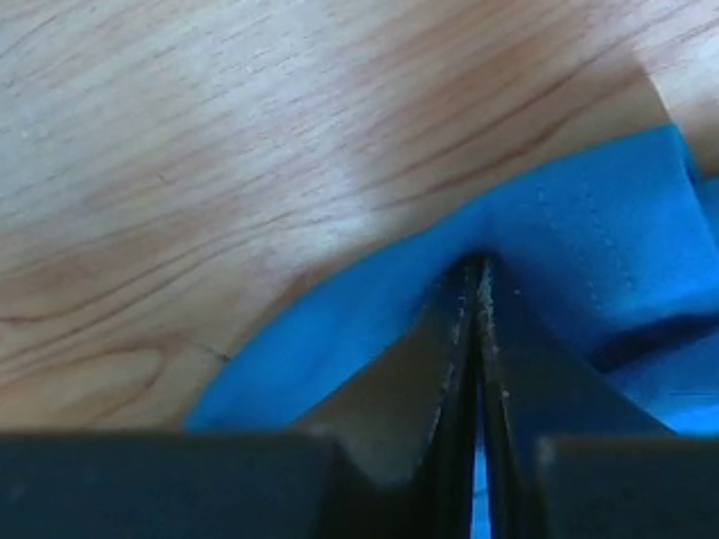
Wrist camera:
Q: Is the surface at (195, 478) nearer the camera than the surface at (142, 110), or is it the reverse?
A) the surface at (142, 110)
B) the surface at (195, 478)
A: B
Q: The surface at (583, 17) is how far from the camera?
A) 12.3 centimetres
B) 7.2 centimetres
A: A
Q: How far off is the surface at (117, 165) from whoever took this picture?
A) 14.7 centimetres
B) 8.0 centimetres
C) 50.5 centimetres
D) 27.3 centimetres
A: A
